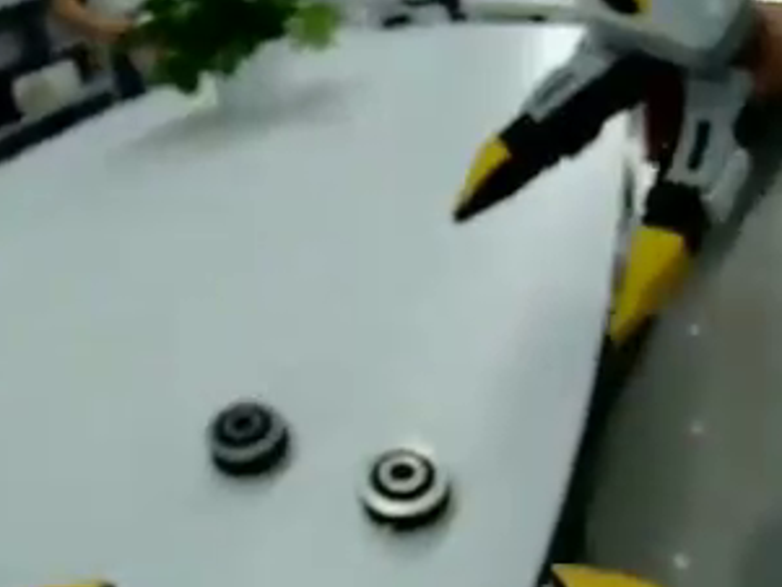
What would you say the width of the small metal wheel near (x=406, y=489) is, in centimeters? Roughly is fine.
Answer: 4
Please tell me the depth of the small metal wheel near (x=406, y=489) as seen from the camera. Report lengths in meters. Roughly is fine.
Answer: 0.24
